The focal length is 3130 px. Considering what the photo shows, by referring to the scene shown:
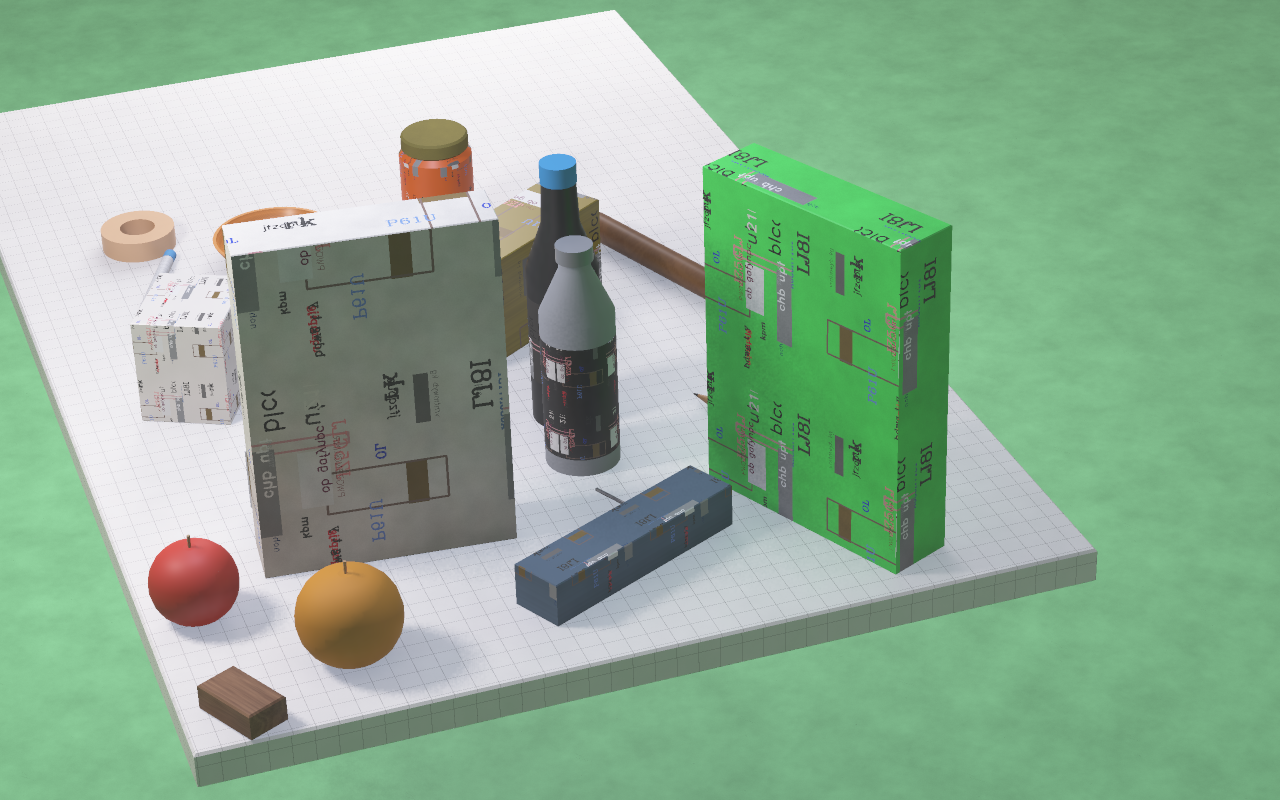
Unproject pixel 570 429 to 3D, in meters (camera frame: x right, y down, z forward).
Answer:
(-0.055, 0.023, 2.493)

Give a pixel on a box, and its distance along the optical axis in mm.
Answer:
(828,353), 2339 mm

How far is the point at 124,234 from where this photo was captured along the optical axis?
2.863 metres

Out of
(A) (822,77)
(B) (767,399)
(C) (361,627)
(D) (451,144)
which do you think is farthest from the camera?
(A) (822,77)

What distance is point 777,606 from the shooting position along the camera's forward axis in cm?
234.7

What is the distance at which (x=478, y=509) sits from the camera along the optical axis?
2415 millimetres

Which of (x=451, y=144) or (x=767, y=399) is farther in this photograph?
(x=451, y=144)

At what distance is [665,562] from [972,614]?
1.076 m

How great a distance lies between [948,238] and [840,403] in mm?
161

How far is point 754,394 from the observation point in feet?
7.947

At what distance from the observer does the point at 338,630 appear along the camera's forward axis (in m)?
2.249

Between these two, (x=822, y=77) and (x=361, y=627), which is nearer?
(x=361, y=627)

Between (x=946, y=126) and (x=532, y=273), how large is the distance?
2045 millimetres

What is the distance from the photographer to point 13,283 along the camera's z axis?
9.276 feet

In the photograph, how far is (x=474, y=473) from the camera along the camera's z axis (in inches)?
94.43

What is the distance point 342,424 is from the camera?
2349 millimetres

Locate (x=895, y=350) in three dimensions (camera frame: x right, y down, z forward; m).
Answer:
(0.186, -0.036, 2.282)

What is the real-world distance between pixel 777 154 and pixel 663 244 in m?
0.488
